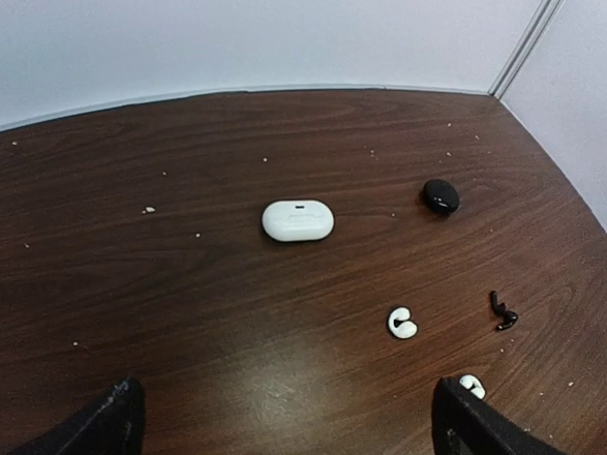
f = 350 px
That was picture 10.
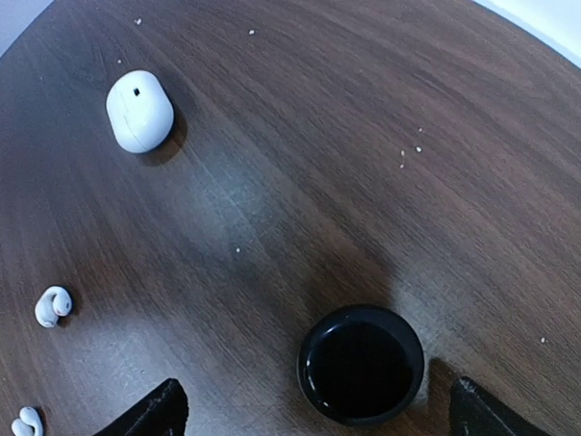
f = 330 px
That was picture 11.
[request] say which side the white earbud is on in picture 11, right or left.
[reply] left
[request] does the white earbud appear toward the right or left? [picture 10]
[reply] right
